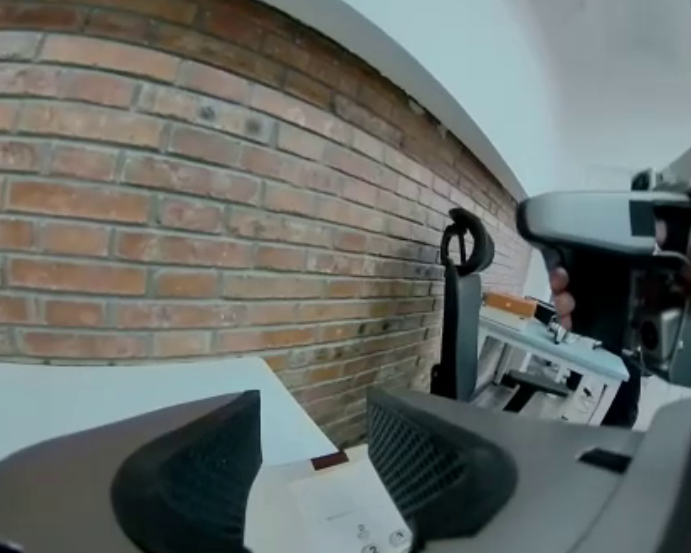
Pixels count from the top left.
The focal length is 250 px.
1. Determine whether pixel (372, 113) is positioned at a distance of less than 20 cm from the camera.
No.
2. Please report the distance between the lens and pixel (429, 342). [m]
1.021 m.
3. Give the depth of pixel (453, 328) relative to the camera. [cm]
50.0 cm.
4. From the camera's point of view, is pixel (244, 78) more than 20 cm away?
Yes.
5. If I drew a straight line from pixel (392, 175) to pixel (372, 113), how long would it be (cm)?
16.9 cm.
